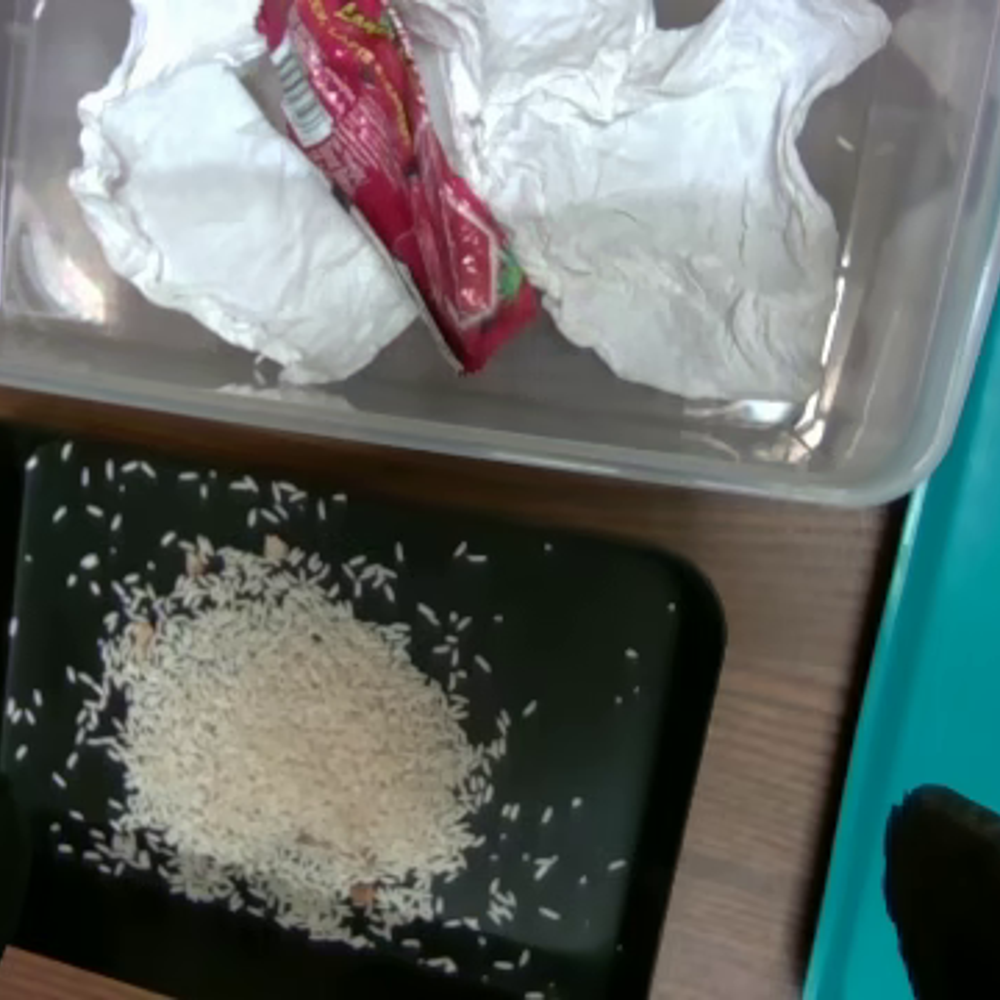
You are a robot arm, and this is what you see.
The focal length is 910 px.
1. left or right for the red wrapper
left
2. left or right for the black tray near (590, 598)
right
3. How far must you still advance to be level with the red wrapper? Roughly is fine.
23 cm
4. What is the up/down distance the TCP must travel in the tool frame to align with the red wrapper? Roughly is fine.
up 7 cm
